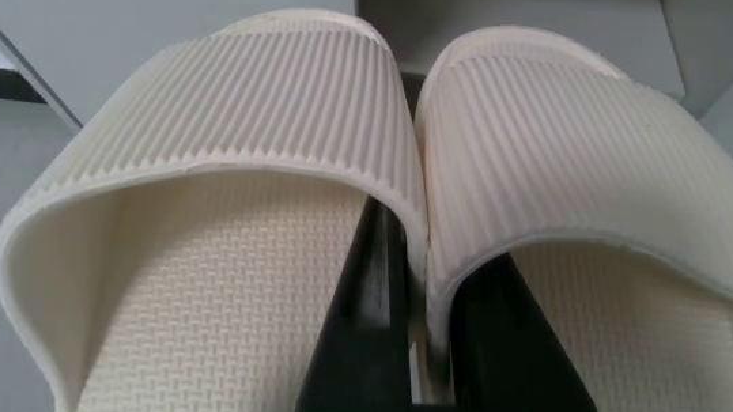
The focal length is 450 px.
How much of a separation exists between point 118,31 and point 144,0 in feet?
0.12

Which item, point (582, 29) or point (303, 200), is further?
point (582, 29)

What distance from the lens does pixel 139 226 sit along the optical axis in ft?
0.43

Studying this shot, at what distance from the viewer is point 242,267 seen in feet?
0.42

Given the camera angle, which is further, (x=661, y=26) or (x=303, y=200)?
(x=661, y=26)

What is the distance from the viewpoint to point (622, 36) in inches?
14.23

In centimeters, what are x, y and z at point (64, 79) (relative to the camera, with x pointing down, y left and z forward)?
(-9.1, 21.8, 33.4)

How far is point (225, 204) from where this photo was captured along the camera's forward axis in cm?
13.7

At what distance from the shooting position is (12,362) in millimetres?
620

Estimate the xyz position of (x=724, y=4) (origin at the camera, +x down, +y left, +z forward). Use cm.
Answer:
(-14.3, -25.4, 30.5)

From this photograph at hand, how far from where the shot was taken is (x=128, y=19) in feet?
0.92

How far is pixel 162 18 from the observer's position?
0.27 metres

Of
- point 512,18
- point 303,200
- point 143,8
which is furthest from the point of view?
point 512,18

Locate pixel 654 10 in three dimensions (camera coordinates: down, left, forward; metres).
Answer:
(-0.172, -0.252, 0.379)

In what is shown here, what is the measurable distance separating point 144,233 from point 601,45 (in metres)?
0.37

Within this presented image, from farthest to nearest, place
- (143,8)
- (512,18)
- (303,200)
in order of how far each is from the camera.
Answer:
(512,18) > (143,8) > (303,200)

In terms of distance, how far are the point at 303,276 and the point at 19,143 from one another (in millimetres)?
922

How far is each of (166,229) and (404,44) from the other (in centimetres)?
30.3

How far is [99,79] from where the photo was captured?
0.33 metres

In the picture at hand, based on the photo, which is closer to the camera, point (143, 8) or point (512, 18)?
point (143, 8)

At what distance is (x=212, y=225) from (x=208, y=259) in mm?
12

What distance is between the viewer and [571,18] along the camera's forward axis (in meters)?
0.37

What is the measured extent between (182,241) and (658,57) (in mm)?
384
